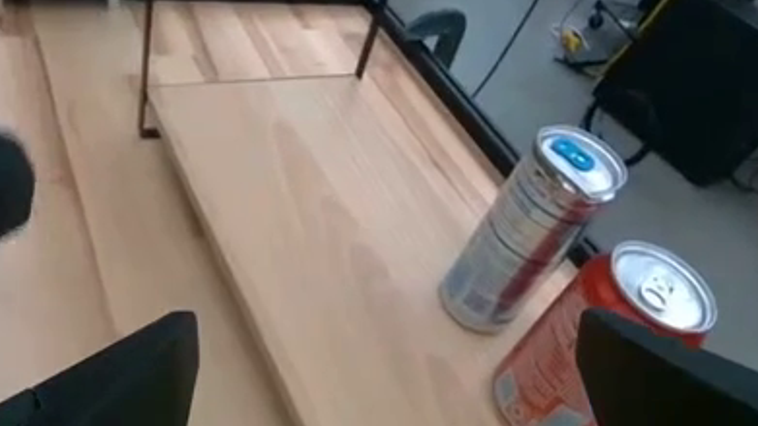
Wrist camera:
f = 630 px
**Question:** The can seen at <567, 179> closer than 30 centimeters to the fingertips?
a. Yes b. No
**Answer:** a

